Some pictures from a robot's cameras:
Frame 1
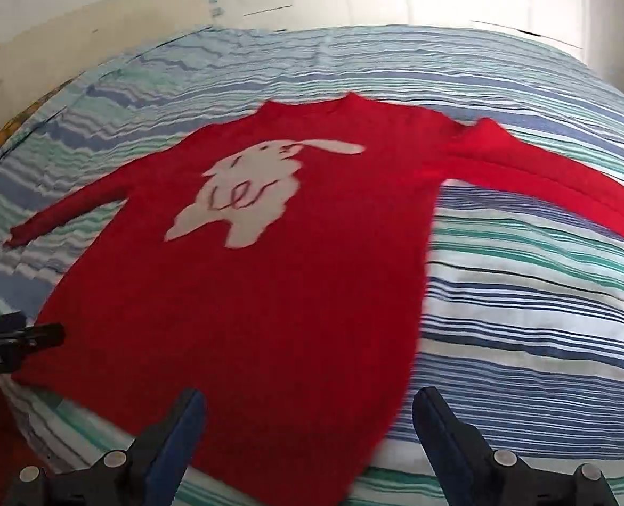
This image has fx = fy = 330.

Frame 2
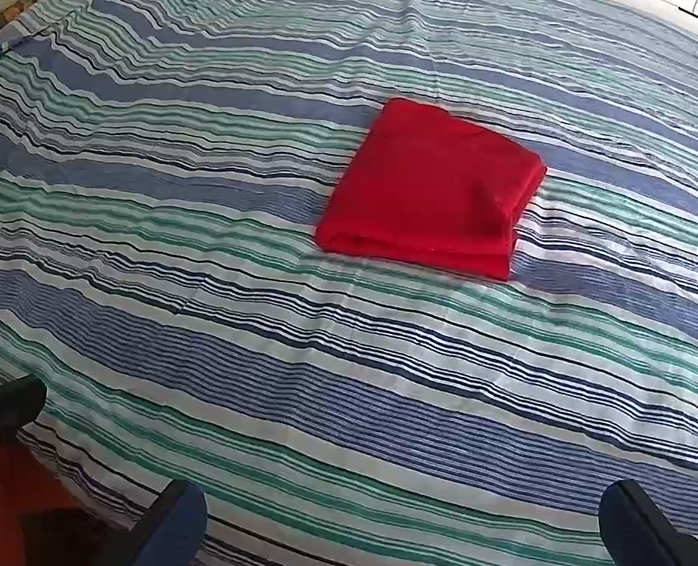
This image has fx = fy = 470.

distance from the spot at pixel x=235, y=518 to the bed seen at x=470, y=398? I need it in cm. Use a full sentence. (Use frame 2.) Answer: A straight line from the spot at pixel x=235, y=518 to the bed seen at x=470, y=398 would be 18.4 cm long.
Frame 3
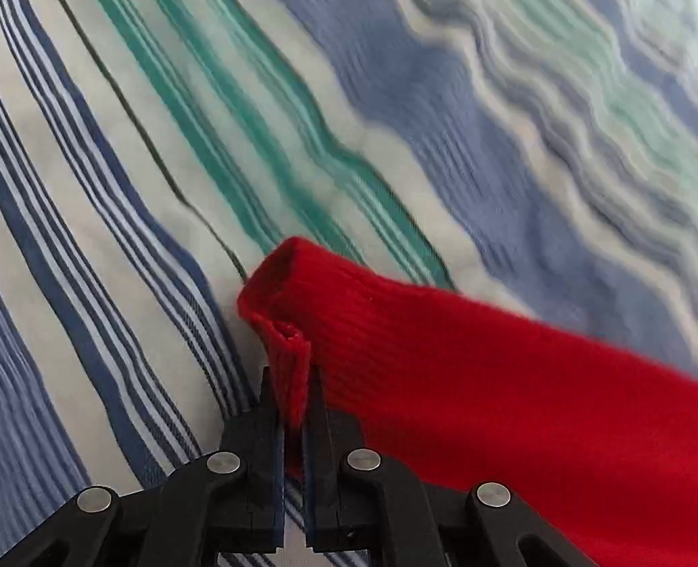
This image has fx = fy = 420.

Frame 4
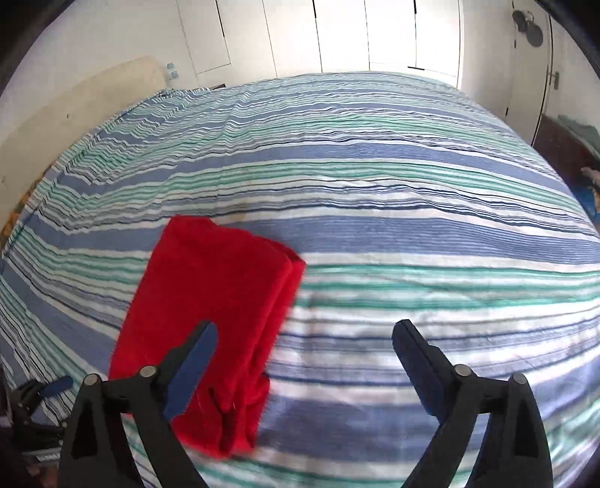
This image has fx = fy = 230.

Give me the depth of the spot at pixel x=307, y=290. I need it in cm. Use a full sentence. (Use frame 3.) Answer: The range from the camera to the spot at pixel x=307, y=290 is 11.0 cm.
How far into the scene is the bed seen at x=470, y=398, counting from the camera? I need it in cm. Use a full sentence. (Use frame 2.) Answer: The range from the camera to the bed seen at x=470, y=398 is 32.1 cm.
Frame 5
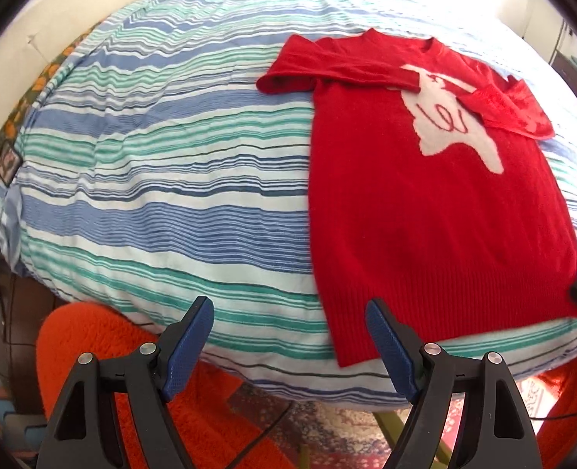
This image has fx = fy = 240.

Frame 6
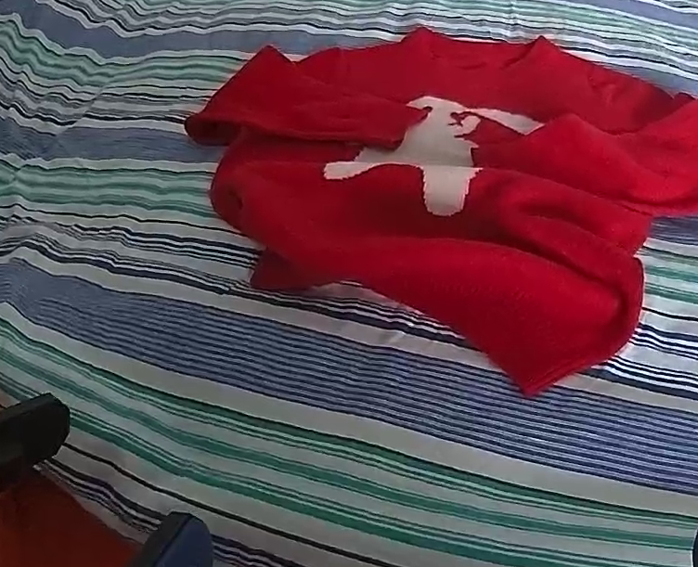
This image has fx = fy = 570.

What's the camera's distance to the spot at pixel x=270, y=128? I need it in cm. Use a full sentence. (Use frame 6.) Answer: Measured from the camera, the spot at pixel x=270, y=128 is 50.2 cm away.
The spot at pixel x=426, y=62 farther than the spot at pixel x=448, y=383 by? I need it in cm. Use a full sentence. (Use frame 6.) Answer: Compared with the spot at pixel x=448, y=383, the spot at pixel x=426, y=62 is farther from the lens by 24.4 cm.
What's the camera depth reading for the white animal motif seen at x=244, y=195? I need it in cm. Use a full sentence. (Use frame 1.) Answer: The z-distance from the camera to the white animal motif seen at x=244, y=195 is 31.6 cm.
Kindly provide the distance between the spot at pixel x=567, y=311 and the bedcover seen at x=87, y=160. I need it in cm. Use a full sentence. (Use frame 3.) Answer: From the spot at pixel x=567, y=311 to the bedcover seen at x=87, y=160 it is 18.0 cm.
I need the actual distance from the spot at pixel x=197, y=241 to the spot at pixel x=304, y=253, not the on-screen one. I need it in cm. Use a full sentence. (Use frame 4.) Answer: The distance of the spot at pixel x=197, y=241 from the spot at pixel x=304, y=253 is about 12.3 cm.
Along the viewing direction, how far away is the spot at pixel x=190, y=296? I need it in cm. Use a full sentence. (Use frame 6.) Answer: The photo places the spot at pixel x=190, y=296 at a depth of 40.4 cm.
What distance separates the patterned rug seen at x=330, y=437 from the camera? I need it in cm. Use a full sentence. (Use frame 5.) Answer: In camera coordinates, the patterned rug seen at x=330, y=437 has a depth of 46.5 cm.
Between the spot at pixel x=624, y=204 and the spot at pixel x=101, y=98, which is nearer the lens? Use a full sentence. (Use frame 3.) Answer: Comparing the spot at pixel x=101, y=98 and the spot at pixel x=624, y=204, the smaller distance from the camera belongs to the spot at pixel x=101, y=98.
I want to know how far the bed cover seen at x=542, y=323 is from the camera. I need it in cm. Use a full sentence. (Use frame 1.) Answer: The bed cover seen at x=542, y=323 appears at a camera distance of 16.1 cm.
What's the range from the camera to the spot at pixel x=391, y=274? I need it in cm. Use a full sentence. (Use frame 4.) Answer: The camera is separated from the spot at pixel x=391, y=274 by 21.2 cm.
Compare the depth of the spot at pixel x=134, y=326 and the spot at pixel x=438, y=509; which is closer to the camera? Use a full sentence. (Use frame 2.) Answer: Of the two, the spot at pixel x=134, y=326 and the spot at pixel x=438, y=509, the one nearest the camera is the spot at pixel x=438, y=509.
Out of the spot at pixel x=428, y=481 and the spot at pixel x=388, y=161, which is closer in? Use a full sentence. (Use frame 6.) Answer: Of the spot at pixel x=428, y=481 and the spot at pixel x=388, y=161, nearest the camera position is the spot at pixel x=428, y=481.
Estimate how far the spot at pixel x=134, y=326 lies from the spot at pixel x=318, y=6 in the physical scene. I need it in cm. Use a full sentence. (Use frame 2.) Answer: The distance separating the spot at pixel x=318, y=6 and the spot at pixel x=134, y=326 is roughly 90.2 cm.
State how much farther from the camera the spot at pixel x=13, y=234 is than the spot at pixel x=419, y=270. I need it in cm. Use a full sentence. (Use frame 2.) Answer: The spot at pixel x=13, y=234 sits deeper in the scene than the spot at pixel x=419, y=270, by 6.4 cm.
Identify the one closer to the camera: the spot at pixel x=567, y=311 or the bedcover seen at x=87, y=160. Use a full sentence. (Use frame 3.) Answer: Of the two, the spot at pixel x=567, y=311 and the bedcover seen at x=87, y=160, the one nearest the camera is the bedcover seen at x=87, y=160.
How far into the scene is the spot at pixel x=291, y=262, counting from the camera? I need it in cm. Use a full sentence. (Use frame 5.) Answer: The depth at the spot at pixel x=291, y=262 is 18.2 cm.
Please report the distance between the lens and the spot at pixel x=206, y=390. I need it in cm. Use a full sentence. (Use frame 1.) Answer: The distance between the lens and the spot at pixel x=206, y=390 is 16.8 cm.
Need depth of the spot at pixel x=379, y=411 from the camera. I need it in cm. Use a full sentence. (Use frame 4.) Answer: Seen from the camera, the spot at pixel x=379, y=411 lies at a depth of 14.2 cm.
